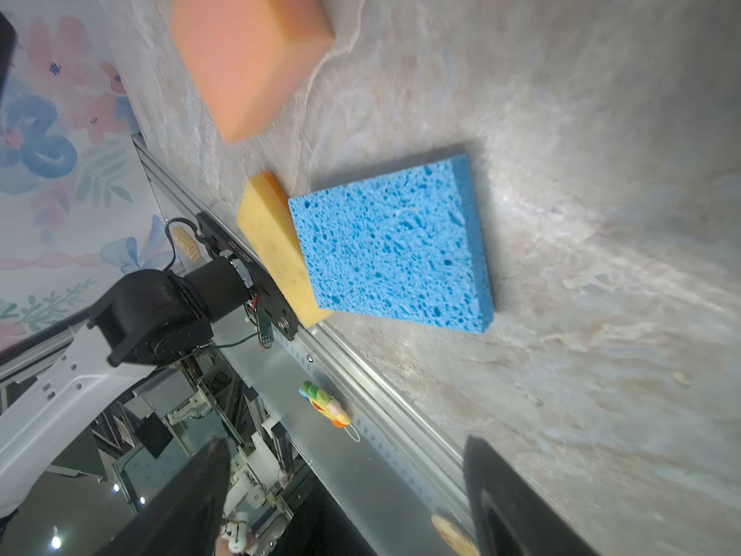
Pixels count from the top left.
From the camera's view, the blue sponge at (x=389, y=232) is on which side of the yellow sponge at (x=266, y=224): left or right?
Answer: Right.
Which of the yellow sponge at (x=266, y=224) or the blue sponge at (x=389, y=232) could a straight wire from the camera reach only using the longer length?
Answer: The yellow sponge.
Which direction, as seen by the camera, would carry the blue sponge at (x=389, y=232) away from the yellow sponge at (x=266, y=224) rather than toward it: left or right?
Answer: Right.
Consider two claims. First: the blue sponge at (x=389, y=232) is farther from the lens than the yellow sponge at (x=266, y=224). Second: the yellow sponge at (x=266, y=224) is farther from the lens than the blue sponge at (x=389, y=232). Which one is wrong, the first claim or the second claim?
Answer: The first claim.
